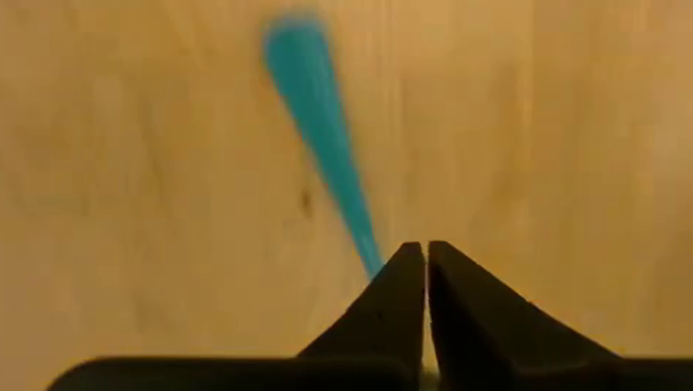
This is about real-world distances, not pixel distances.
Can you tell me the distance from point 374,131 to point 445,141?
0.03 metres

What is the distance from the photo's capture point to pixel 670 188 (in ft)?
0.58

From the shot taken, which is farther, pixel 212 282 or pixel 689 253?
pixel 689 253

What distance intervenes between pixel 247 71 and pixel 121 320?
0.299ft

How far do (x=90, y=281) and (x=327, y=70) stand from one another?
10.0 cm

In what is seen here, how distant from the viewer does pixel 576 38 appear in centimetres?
15.6

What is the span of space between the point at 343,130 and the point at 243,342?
0.269ft

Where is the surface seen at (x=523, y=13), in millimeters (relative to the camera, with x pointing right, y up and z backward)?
(59, 61, -151)

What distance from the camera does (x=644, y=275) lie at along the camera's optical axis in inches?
7.38

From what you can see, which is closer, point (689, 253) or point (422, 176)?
point (422, 176)

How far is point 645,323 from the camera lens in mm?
194

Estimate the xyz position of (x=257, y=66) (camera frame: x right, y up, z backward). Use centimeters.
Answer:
(-2.7, 3.9, -14.3)

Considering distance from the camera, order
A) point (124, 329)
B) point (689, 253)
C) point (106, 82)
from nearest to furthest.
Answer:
1. point (106, 82)
2. point (124, 329)
3. point (689, 253)

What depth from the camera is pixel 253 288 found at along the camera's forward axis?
16.3 cm

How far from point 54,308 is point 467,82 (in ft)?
0.50

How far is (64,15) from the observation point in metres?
0.13

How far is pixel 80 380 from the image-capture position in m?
0.04

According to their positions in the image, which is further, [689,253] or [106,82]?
[689,253]

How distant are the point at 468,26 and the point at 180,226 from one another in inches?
4.46

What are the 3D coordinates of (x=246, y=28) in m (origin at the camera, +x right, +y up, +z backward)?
(-0.030, 0.050, -0.140)

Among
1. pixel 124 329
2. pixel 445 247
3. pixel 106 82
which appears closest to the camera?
pixel 445 247

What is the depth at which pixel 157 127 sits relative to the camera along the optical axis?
0.473 ft

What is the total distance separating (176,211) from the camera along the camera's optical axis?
0.15 meters
